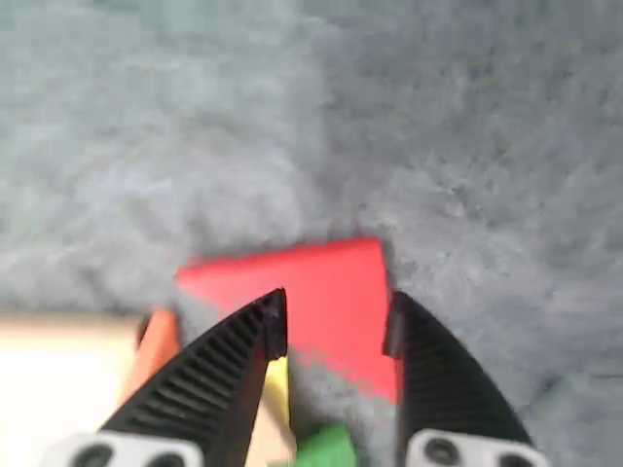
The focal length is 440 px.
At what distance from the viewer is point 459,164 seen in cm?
14.0

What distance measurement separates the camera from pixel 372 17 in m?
0.123

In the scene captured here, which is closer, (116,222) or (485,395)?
(485,395)

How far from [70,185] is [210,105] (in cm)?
5.5

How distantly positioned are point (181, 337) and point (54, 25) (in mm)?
111

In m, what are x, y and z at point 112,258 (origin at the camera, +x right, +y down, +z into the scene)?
(-0.069, 0.011, 0.157)

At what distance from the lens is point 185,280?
6.17 inches

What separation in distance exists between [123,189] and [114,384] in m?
0.073

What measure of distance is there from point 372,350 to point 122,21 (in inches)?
5.34

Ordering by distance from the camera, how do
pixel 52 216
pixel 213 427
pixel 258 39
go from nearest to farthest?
pixel 213 427 → pixel 258 39 → pixel 52 216

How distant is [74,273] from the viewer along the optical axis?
16.0 cm

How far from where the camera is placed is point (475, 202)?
0.145 meters

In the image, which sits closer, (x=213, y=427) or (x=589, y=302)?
(x=213, y=427)

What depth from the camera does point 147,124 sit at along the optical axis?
13.7 cm

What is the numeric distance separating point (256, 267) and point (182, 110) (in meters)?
0.056

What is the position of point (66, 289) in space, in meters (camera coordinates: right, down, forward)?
(-0.088, 0.022, 0.163)

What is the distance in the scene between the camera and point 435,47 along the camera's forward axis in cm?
12.6

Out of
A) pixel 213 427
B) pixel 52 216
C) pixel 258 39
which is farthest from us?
pixel 52 216

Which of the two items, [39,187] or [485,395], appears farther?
[39,187]

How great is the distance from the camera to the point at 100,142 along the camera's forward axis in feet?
0.458

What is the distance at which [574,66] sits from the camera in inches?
5.05

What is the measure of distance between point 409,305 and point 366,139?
52 millimetres

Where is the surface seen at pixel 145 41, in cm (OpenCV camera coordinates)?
(-4.6, -5.3, 12.7)
